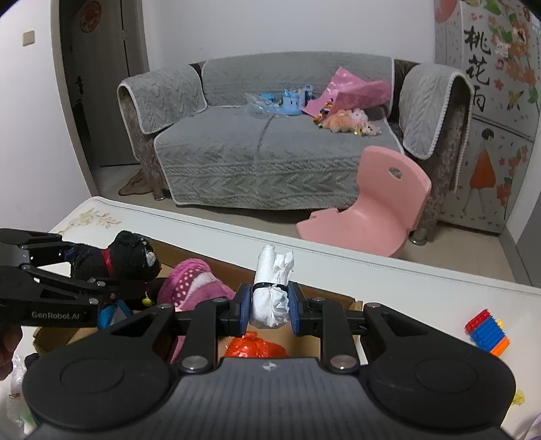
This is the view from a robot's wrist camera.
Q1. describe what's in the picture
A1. Black gripper jaws hold a white rolled item with a dark band over a cardboard box of bundled items on a white table, with a small pink chair and a covered grey sofa behind.

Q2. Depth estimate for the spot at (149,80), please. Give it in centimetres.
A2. 103.1 cm.

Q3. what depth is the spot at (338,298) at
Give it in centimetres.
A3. 23.7 cm.

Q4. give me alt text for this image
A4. A black gripper holds a white bundle above an open box on a white table in a living room.

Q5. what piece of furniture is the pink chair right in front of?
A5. The grey sofa

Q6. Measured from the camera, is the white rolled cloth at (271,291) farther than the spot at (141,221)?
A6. No.

